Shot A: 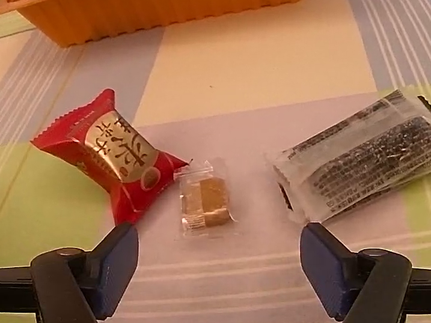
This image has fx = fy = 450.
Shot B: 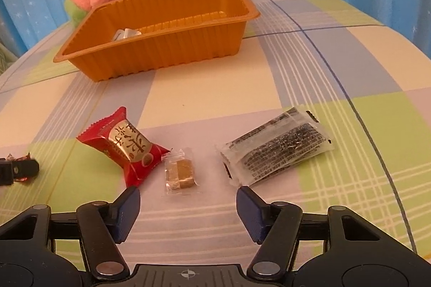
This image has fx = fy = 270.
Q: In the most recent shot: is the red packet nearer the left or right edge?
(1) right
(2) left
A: (2) left
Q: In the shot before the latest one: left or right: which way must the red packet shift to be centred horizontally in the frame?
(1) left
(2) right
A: (2) right
